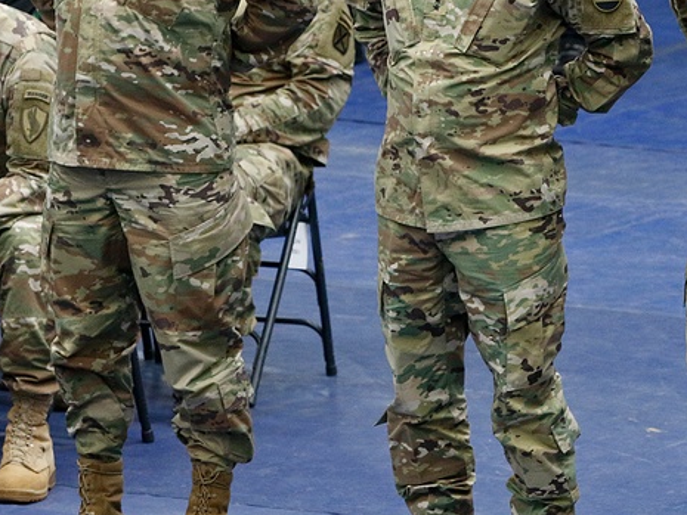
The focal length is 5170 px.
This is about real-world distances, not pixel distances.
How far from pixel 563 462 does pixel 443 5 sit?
3.42ft

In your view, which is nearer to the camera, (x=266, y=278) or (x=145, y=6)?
(x=145, y=6)

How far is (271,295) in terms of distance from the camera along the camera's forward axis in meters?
15.8

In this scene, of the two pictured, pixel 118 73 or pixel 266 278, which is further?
pixel 266 278

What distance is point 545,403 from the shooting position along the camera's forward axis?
1139 cm

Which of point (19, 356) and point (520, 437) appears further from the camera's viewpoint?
point (19, 356)

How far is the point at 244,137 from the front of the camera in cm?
1501

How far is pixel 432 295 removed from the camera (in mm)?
11470

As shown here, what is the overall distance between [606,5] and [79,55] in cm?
132

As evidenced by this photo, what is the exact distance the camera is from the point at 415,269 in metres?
11.4

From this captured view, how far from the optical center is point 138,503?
44.0 feet

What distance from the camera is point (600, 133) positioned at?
2113 cm

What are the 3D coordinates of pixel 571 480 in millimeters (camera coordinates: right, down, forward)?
(502, 492, 11399)

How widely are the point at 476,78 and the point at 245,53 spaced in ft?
3.58

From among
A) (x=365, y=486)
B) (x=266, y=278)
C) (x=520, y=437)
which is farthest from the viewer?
(x=266, y=278)

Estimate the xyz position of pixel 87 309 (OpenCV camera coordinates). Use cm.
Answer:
(-59, 12, 1205)

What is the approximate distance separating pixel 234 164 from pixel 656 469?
1994 millimetres

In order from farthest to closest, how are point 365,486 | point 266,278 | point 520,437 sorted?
point 266,278 → point 365,486 → point 520,437

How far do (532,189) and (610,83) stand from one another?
13.6 inches

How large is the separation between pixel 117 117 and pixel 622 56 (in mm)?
1190

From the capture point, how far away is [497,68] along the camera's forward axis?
11280mm

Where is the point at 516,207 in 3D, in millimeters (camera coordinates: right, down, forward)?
(376, -109, 11236)

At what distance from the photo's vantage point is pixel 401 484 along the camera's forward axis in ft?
38.5
